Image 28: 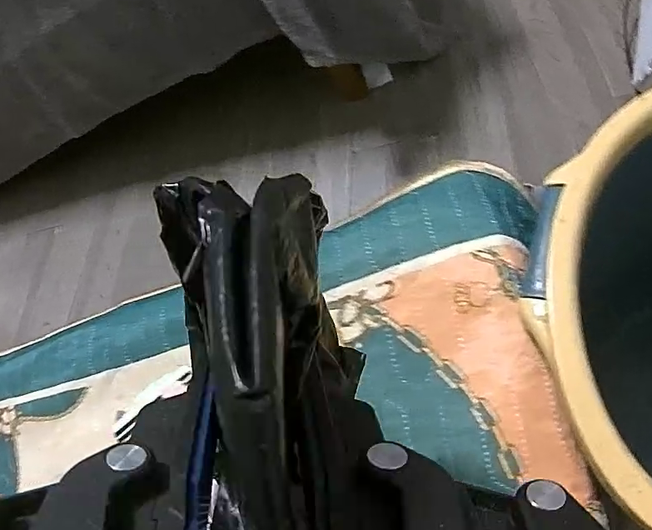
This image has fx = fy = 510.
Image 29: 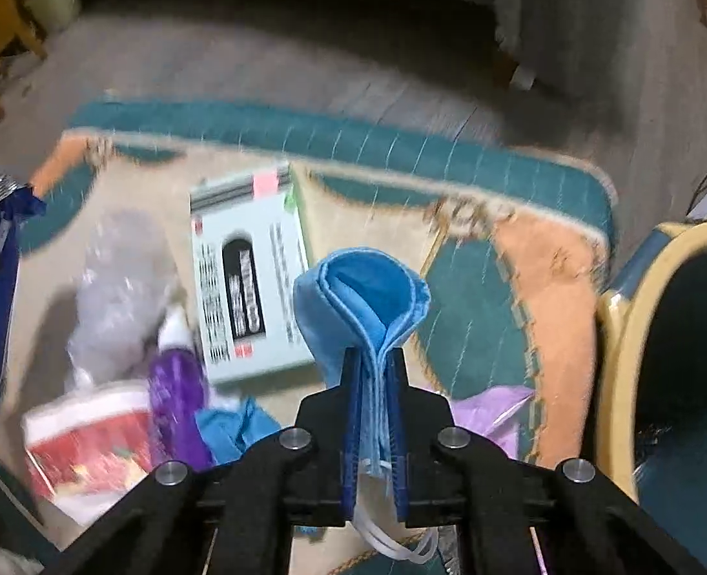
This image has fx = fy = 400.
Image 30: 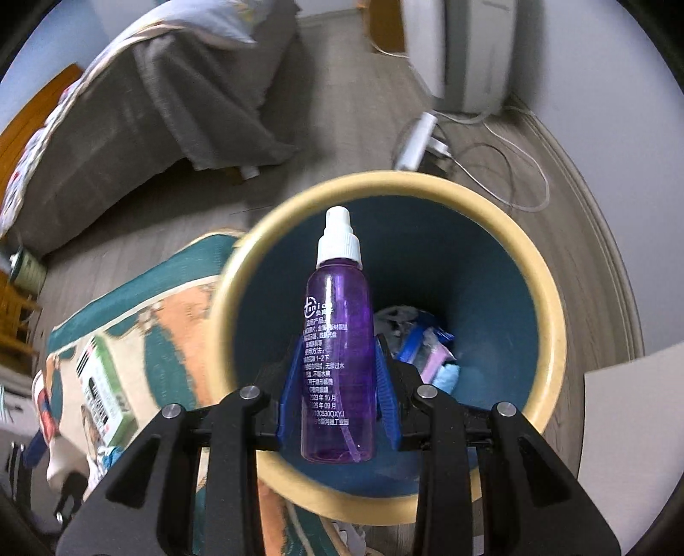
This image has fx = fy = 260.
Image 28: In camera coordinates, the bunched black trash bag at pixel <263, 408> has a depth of 7.8 centimetres.
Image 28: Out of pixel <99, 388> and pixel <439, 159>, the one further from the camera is pixel <439, 159>.
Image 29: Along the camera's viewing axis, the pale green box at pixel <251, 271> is 22.1 centimetres out.
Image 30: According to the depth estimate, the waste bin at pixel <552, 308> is 13.7 centimetres from the camera.
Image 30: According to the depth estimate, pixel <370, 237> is 24.8 centimetres from the camera.
